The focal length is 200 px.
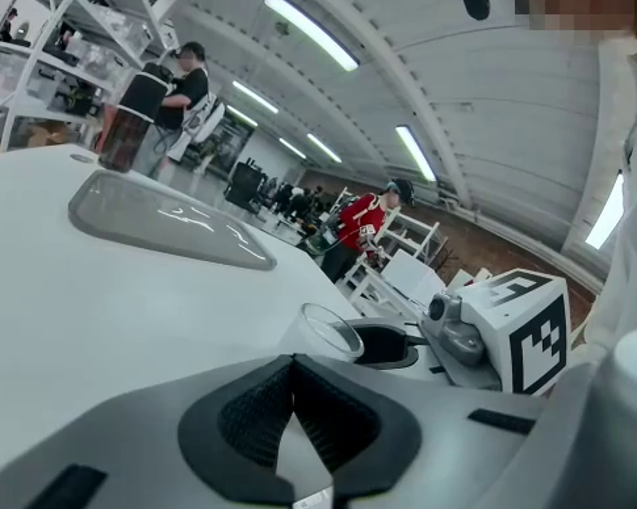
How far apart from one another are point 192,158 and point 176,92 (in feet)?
15.885

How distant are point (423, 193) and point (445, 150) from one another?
162.5 centimetres

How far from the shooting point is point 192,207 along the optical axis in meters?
0.410

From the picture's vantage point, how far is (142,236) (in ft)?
0.658

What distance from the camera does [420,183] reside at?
12.821ft

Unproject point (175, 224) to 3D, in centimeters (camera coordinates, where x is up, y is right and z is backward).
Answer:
(5.2, -24.6, -28.9)

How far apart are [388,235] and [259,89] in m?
4.754

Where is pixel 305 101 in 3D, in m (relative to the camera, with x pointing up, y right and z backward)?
(3.354, -0.208, -3.715)

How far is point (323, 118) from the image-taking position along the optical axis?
4.098m

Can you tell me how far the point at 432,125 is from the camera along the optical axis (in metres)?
2.214

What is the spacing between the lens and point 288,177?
521.3 centimetres

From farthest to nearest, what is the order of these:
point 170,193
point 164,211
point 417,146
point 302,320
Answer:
1. point 417,146
2. point 170,193
3. point 164,211
4. point 302,320

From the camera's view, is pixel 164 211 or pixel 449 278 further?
pixel 449 278

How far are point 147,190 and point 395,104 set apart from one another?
3.384 meters

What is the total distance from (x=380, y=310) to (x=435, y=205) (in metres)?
3.570

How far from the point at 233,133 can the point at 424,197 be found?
491.7 centimetres

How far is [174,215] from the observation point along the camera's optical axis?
1.026ft

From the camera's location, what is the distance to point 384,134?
3471mm

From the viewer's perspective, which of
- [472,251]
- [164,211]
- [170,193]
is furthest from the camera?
[472,251]

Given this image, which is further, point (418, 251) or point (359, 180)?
point (359, 180)

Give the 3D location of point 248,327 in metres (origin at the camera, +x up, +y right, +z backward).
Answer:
(-0.085, -0.079, -0.212)

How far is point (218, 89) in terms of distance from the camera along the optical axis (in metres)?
4.020

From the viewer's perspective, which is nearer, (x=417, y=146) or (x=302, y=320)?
(x=302, y=320)
